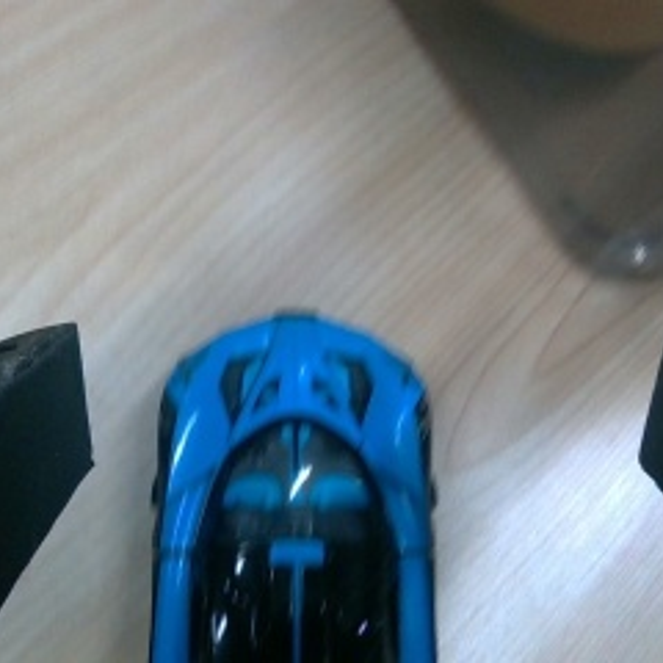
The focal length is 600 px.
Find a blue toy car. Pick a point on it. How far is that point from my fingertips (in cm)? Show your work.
Where the fingertips would meet: pixel (360, 371), depth ~ 11.4 cm
Blue toy car: pixel (294, 495), depth ~ 13.6 cm
Forward = object depth - fingertip depth = 13.6 - 11.4 = 2.2 cm
Right of the fingertips ~ -1.3 cm
Down from the fingertips ~ 3.0 cm
Distance = sqrt(forward**2 + right**2 + down**2) = sqrt(2.2**2 + (-1.3)**2 + 3.0**2) = 3.9 cm
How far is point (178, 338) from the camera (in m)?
0.18
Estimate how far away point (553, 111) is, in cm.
20.9
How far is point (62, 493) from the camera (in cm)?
8.8
